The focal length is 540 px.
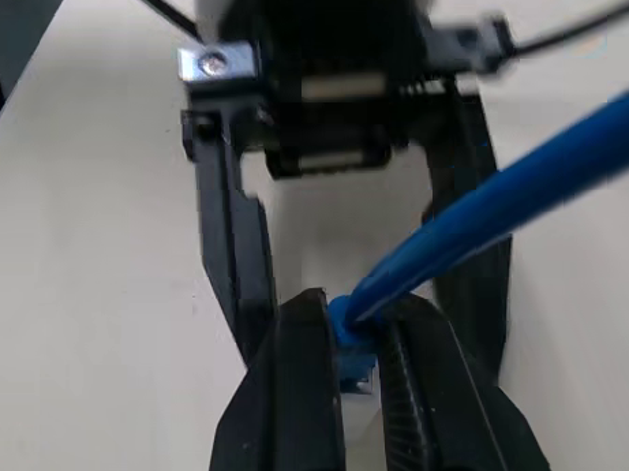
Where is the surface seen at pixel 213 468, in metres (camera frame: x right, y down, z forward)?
(-0.012, 0.027, 0.060)

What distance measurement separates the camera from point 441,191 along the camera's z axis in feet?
0.45

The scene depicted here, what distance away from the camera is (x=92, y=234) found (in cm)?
18.7

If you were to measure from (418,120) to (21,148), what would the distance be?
0.547 feet

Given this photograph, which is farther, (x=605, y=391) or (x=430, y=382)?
(x=605, y=391)

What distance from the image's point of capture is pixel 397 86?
0.13m

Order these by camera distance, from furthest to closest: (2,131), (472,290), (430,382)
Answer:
(2,131) > (472,290) > (430,382)

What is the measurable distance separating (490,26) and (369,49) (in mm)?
36

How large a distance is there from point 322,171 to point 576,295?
0.09m

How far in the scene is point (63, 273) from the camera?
0.584 ft

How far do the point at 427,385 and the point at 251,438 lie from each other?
2.3cm

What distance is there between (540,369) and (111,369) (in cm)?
12.3

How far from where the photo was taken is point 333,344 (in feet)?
0.24

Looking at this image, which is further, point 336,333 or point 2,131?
point 2,131

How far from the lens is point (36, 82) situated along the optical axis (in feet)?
0.79

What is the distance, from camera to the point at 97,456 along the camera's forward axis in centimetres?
14.2

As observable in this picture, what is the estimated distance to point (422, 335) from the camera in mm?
74

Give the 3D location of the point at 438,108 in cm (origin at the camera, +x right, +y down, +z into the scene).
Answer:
(3.0, -3.1, 13.4)

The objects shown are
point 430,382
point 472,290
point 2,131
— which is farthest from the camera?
point 2,131

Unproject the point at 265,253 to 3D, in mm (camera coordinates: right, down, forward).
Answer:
(-11, 4, 116)

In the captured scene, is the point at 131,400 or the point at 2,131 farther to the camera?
the point at 2,131

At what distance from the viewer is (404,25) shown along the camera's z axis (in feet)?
0.41
